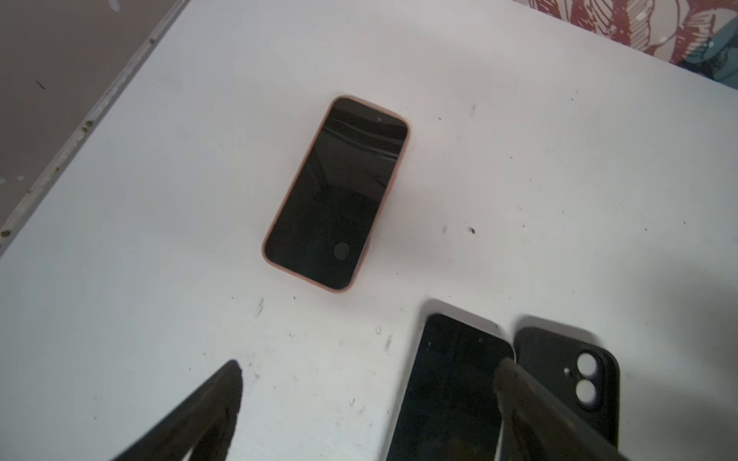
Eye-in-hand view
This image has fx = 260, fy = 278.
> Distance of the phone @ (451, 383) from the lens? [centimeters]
18 centimeters
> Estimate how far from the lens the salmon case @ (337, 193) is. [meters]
0.21 meters
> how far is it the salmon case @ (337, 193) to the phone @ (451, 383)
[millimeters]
155 millimeters
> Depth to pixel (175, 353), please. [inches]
7 inches
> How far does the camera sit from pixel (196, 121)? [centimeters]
22 centimeters
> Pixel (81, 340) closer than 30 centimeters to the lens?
yes
